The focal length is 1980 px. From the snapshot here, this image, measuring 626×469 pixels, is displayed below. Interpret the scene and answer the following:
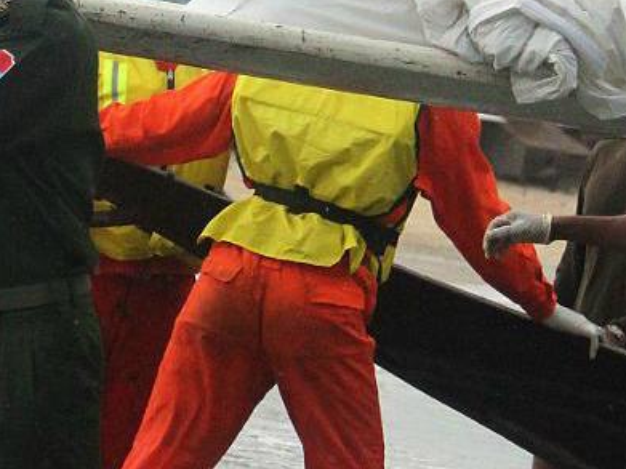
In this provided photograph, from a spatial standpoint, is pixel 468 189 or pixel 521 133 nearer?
pixel 468 189

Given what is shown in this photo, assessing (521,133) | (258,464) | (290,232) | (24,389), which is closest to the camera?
(24,389)

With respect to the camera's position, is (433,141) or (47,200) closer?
(47,200)

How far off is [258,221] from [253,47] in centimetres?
127

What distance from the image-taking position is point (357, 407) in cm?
552

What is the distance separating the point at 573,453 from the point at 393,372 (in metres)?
0.65

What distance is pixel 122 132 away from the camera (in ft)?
18.6

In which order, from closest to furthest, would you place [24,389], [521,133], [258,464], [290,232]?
[24,389] < [290,232] < [258,464] < [521,133]

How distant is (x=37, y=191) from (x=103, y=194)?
1807 millimetres

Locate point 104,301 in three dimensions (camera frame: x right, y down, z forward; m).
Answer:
(-0.66, 0.21, 6.25)

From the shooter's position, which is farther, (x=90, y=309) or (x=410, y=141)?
(x=410, y=141)

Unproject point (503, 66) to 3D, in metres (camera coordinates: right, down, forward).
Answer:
(0.42, -0.37, 4.38)

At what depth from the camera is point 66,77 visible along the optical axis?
4060 millimetres

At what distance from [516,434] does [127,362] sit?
1.24 m

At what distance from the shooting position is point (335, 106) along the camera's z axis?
5.38m

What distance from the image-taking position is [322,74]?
4.31 metres

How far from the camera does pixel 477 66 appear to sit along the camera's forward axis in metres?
4.43

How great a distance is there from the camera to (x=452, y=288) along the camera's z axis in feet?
19.8

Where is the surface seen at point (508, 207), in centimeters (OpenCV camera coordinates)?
(58, -8, 590)

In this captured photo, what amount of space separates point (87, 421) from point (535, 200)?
5178 centimetres

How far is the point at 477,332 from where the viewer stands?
6.05m

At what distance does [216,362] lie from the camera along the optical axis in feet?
18.0

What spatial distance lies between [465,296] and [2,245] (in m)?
2.24
